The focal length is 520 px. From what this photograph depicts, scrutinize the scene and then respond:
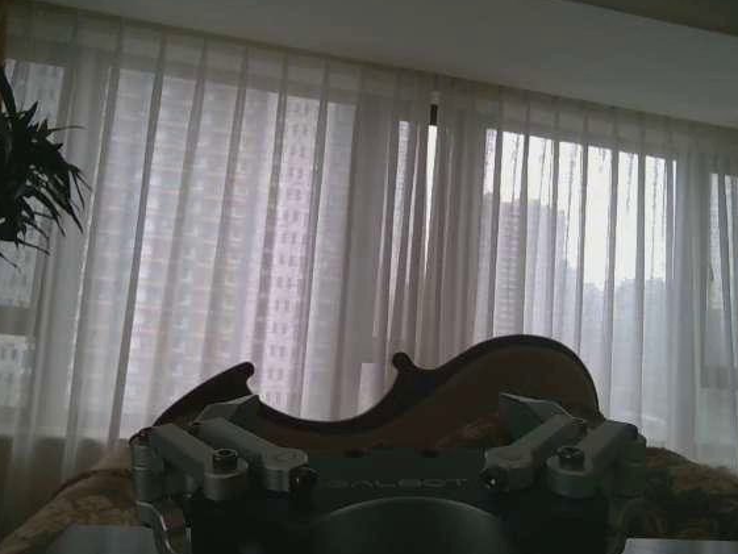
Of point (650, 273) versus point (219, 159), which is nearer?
point (219, 159)

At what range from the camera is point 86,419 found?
2.178 metres

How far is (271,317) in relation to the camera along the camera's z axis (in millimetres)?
2392

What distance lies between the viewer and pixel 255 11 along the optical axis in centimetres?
208.2

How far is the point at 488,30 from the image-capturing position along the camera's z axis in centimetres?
206.0

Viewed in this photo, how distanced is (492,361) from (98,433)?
1.690 meters

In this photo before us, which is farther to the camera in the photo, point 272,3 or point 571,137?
point 571,137

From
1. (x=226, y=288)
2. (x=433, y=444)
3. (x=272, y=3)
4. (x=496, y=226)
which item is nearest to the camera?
(x=433, y=444)

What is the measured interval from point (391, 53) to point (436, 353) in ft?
4.658

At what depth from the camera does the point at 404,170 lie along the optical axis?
261.5 cm

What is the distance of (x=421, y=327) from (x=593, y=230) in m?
1.111

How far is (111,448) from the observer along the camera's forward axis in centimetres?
215.9

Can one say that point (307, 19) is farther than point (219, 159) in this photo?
No

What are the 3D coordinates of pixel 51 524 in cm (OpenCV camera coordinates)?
(-64.1, 50.1, 101.1)

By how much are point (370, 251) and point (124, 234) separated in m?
1.131

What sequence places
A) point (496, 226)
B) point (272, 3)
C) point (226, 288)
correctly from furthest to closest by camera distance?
1. point (496, 226)
2. point (226, 288)
3. point (272, 3)

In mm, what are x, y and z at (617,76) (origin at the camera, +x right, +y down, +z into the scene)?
(1113, -897, 2352)

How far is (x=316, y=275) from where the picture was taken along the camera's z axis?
245.8 cm

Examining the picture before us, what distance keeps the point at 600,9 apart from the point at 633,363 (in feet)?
5.903

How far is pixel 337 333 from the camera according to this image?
245.5 cm

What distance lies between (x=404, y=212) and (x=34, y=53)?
1.840 metres

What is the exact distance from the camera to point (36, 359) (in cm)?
217.0

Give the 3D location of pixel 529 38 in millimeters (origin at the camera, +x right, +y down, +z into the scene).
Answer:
(639, -951, 2088)
